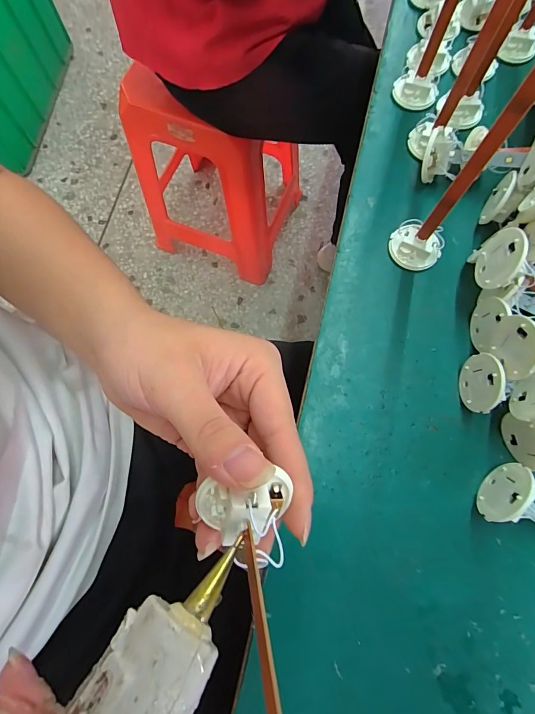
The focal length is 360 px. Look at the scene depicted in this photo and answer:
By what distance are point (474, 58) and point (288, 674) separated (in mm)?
414

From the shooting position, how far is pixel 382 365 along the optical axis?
0.861ft

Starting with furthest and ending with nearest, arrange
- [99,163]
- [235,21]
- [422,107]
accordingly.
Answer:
[99,163] > [235,21] > [422,107]

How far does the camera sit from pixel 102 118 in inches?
50.41

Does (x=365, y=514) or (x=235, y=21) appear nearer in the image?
(x=365, y=514)

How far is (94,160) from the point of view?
1.23m

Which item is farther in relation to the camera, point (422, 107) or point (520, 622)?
point (422, 107)

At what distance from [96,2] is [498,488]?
82.85 inches

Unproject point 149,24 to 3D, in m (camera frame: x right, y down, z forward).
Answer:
(-0.170, -0.476, 0.516)

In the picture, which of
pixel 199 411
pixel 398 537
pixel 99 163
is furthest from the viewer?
pixel 99 163

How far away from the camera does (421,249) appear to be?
0.890ft

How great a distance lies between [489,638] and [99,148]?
153.0 cm

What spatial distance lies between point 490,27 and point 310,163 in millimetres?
1093

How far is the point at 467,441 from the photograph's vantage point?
248 millimetres

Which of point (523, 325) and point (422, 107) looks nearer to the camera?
point (523, 325)

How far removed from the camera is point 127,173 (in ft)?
3.96

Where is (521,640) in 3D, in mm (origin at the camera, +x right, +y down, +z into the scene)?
(154, 172, 219)

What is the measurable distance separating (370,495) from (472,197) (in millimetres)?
256

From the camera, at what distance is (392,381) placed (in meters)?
0.26

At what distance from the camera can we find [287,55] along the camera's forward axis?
0.52 meters

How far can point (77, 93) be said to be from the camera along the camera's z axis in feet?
4.37

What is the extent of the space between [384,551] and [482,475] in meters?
0.08

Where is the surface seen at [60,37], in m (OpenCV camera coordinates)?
(-0.752, -1.162, 1.309)
